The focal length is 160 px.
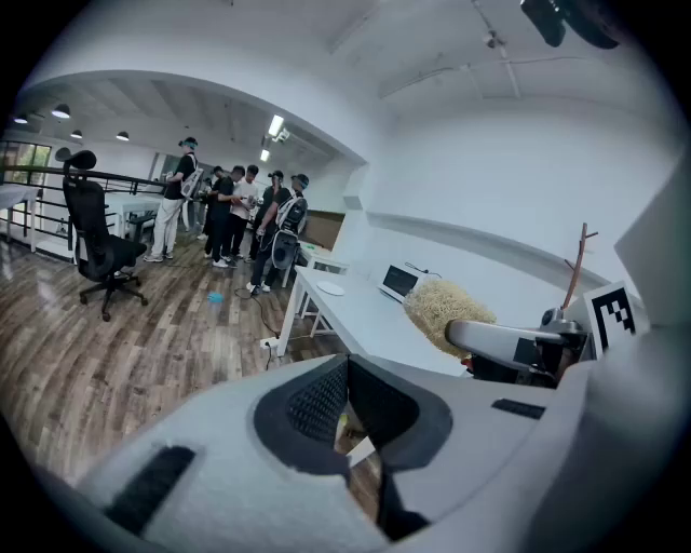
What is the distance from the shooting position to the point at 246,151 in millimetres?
4475

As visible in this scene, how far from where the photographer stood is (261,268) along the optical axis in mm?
1918

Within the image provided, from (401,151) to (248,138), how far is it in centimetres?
538.2

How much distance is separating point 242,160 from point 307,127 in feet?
16.48

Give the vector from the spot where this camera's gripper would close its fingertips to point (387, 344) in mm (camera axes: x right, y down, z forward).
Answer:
(134, 181, 409)

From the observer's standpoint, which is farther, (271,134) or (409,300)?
(271,134)

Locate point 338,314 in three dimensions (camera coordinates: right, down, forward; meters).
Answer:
(-0.026, 0.149, 0.599)

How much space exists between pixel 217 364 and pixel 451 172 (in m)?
2.47

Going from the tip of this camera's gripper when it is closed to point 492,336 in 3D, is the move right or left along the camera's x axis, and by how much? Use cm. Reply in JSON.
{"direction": "right", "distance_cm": 10.8}

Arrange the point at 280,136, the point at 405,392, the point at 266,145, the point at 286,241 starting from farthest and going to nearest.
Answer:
the point at 266,145
the point at 280,136
the point at 286,241
the point at 405,392

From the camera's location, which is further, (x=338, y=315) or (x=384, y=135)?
(x=384, y=135)

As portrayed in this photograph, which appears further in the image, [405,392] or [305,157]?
[305,157]

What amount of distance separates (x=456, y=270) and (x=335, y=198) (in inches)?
100.93

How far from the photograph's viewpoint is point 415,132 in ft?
5.27

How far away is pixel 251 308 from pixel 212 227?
168.4 centimetres

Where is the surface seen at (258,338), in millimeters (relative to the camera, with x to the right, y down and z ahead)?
(-756, 554, 1269)

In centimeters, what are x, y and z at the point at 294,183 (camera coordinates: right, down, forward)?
(-67.1, -121.4, 192.0)

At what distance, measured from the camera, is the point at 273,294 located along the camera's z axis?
2.12m

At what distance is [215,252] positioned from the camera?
2149 mm

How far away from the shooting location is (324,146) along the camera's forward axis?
3341mm

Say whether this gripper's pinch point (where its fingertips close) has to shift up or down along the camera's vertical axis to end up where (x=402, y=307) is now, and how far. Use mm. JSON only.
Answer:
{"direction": "down", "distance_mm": 157}

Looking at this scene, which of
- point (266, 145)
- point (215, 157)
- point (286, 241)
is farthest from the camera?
point (215, 157)

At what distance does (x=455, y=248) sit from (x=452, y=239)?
3.75 inches

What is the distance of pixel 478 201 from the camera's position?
3.338 ft

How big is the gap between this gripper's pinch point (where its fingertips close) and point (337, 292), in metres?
0.72

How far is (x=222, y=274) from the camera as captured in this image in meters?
2.02

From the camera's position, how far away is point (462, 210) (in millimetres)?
1126
